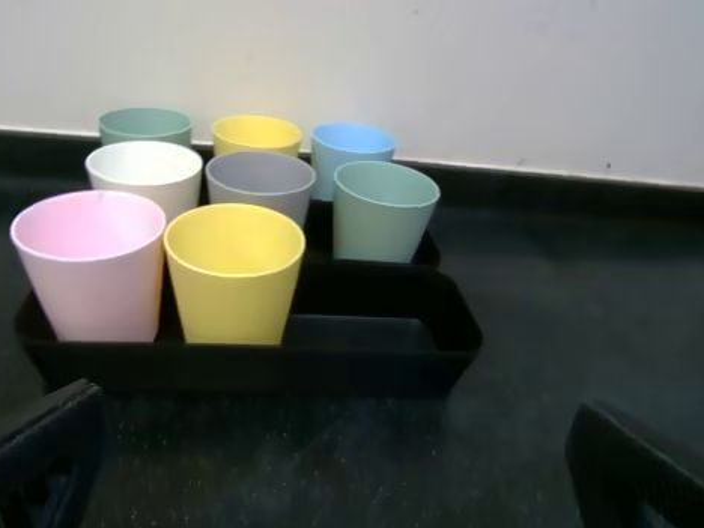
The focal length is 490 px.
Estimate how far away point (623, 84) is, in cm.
49.8
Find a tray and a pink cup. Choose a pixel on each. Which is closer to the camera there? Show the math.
Tray: at (366, 325), depth ≈ 36.3 cm
Pink cup: at (94, 264), depth ≈ 24.1 cm
Depths: 24.1 < 36.3
Answer: pink cup
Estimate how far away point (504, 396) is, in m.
0.32
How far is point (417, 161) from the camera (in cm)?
51.8
